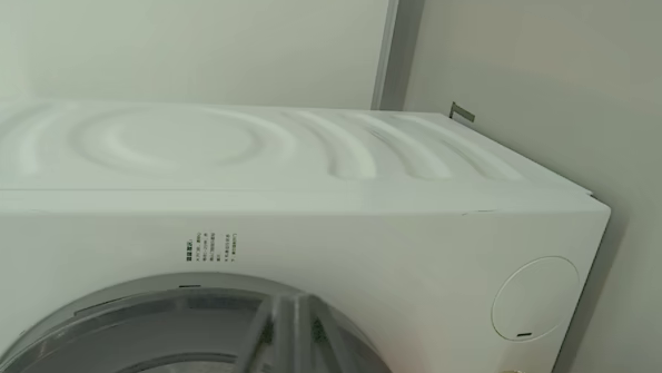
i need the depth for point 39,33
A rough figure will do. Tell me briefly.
Relative to the camera, point 39,33 sits at a depth of 0.83 metres.
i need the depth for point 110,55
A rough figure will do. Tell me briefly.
Relative to the camera, point 110,55 sits at a depth of 0.87 metres.
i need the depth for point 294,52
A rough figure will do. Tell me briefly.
Relative to the camera, point 294,52 sits at a depth of 0.94 metres.
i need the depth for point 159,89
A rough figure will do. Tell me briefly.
Relative to the camera, point 159,89 sits at a depth of 0.90 metres.
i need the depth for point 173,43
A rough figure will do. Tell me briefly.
Relative to the camera, point 173,43 sits at a depth of 0.88 metres.
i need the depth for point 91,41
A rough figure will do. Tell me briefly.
Relative to the camera, point 91,41 sits at a depth of 0.85 metres.
